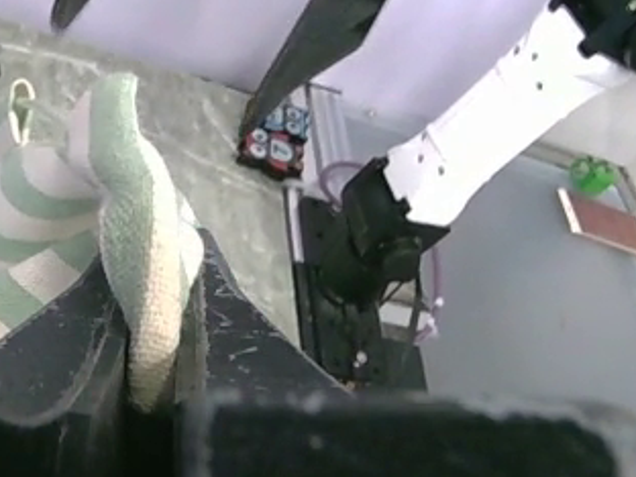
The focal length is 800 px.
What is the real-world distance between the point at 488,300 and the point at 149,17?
47.6 centimetres

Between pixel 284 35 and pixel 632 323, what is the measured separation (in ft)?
1.736

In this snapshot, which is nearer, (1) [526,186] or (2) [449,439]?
(2) [449,439]

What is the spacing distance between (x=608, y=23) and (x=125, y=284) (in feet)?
1.608

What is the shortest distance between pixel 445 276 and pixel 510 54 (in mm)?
331

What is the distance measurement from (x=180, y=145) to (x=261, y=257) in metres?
0.145

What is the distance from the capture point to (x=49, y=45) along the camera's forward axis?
79.3cm

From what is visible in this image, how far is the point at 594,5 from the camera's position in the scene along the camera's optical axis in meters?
0.529

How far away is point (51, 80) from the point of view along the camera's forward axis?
76.5 centimetres

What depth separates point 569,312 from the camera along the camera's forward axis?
954 millimetres

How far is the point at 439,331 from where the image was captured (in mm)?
828

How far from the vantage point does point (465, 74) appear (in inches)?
39.08

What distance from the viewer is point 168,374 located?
89 millimetres

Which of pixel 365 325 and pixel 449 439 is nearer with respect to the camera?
pixel 449 439

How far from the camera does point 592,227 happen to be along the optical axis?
3.554ft

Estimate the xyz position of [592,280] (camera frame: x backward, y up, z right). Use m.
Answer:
(-1.017, -0.046, 0.323)

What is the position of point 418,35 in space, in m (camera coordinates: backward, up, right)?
(-0.934, 0.237, 0.116)

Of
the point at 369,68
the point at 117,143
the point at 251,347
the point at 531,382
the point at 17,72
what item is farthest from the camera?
the point at 369,68

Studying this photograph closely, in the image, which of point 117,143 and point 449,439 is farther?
point 117,143

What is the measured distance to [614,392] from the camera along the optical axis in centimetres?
91.0

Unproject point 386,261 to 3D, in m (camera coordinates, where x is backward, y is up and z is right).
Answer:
(-0.705, -0.019, 0.056)

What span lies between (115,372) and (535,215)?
39.45 inches

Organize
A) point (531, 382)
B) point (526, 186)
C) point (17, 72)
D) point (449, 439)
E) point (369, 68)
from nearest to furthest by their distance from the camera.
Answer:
point (449, 439), point (17, 72), point (531, 382), point (369, 68), point (526, 186)
